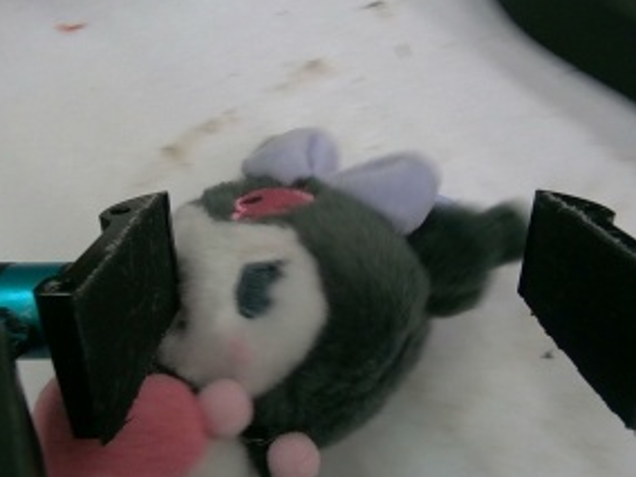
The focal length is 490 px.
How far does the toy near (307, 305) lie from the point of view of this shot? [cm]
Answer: 10
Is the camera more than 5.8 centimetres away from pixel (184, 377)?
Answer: yes
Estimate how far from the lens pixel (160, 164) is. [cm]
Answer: 17
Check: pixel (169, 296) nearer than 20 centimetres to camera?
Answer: yes
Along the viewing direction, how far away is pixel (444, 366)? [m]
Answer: 0.13
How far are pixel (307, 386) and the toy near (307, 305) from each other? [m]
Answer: 0.02
